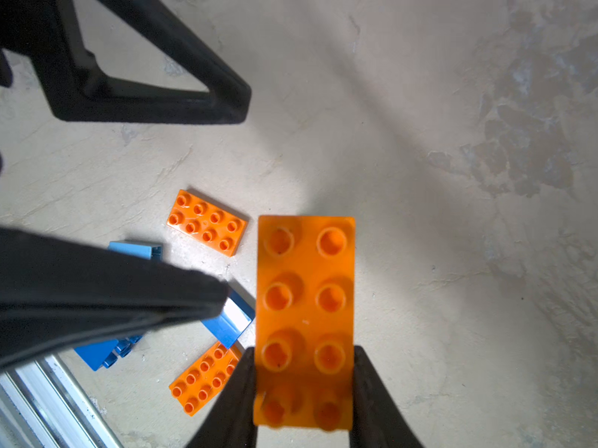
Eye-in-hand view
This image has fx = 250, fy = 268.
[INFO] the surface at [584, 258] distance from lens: 20.4 cm
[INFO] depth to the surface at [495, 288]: 21.0 cm
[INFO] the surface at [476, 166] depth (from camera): 21.0 cm
